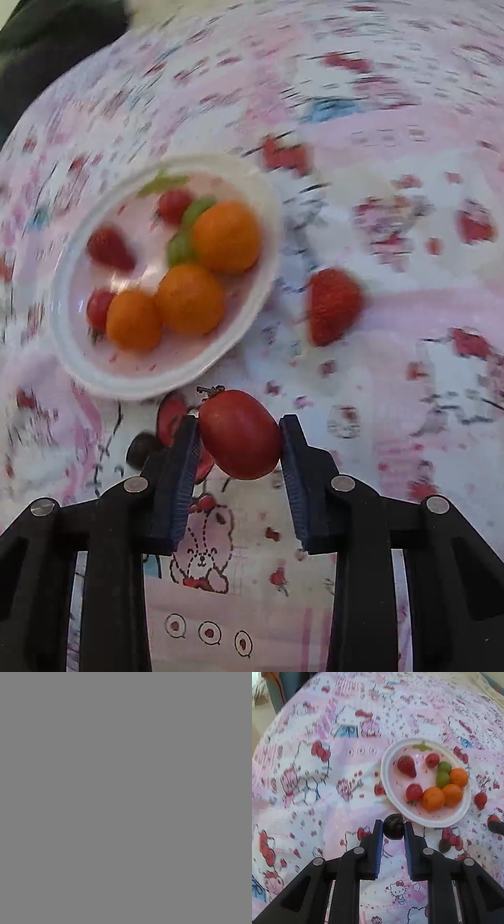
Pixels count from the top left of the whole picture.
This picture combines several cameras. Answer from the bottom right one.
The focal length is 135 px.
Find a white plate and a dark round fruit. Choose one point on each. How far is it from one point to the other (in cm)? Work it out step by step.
White plate: pixel (386, 782), depth ≈ 22.6 cm
Dark round fruit: pixel (393, 827), depth ≈ 10.9 cm
Gap in the image plane ≈ 4.6 cm
Depth gap = 22.6 - 10.9 = 11.7 cm
Total distance = √(gap in the image plane² + depth gap²) = √(4.6² + 11.7²) = 12.6 cm
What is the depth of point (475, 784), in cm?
29.3
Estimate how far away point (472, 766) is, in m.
0.303
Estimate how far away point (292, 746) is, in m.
0.201
